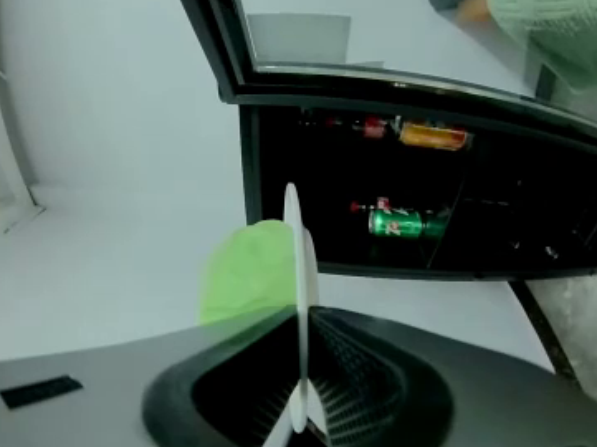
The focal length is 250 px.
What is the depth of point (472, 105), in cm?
29.0
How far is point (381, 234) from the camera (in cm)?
55.1
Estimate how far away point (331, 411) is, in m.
0.088
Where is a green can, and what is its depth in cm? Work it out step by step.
Pixel: (384, 221)
Edges: (369, 223), (424, 223)
Apparent span = 424 − 369 = 55 px
Physical span ≈ 12.7 cm
Distance = focal length × physical span ÷ apparent span = 250 × 12.7 ÷ 55 = 57.7 cm
